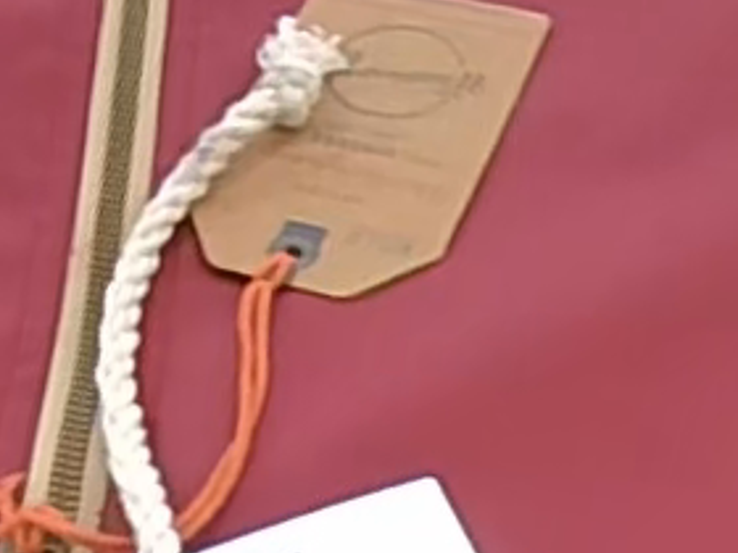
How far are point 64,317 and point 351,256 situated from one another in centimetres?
5.9

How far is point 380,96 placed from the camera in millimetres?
343

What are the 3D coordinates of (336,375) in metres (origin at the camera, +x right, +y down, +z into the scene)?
(-0.006, 0.019, 0.284)

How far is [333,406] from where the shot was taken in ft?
0.91

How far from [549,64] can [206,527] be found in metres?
0.15

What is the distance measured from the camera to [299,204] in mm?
321

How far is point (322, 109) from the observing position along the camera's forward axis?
0.34 meters

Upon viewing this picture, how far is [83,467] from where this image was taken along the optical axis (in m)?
0.28

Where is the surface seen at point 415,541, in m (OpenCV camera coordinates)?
(0.008, 0.046, 0.254)

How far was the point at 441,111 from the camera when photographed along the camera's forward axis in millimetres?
340

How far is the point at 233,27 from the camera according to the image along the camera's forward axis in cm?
36.3

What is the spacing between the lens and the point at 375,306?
299 mm

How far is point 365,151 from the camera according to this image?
332 millimetres

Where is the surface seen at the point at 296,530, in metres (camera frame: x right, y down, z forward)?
(-0.012, 0.044, 0.254)
